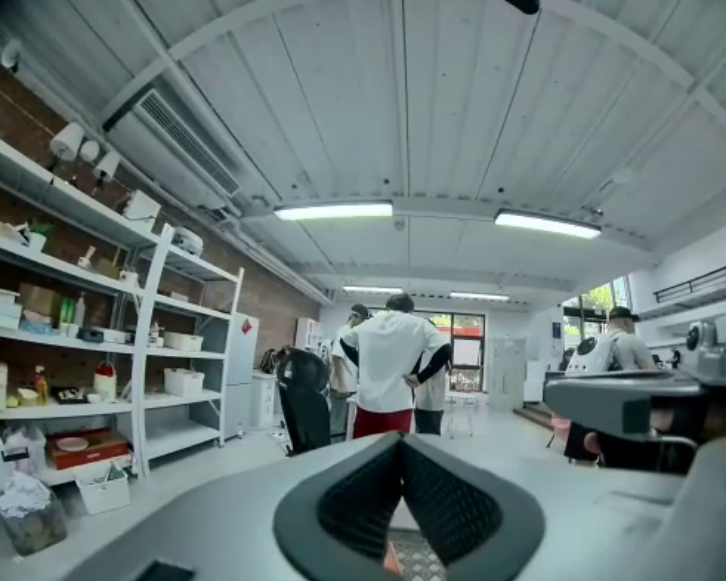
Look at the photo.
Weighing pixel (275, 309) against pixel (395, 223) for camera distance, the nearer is pixel (395, 223).
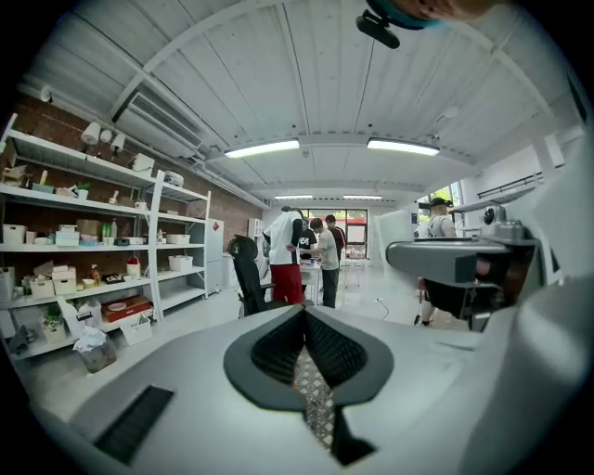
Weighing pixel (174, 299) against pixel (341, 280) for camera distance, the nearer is pixel (174, 299).
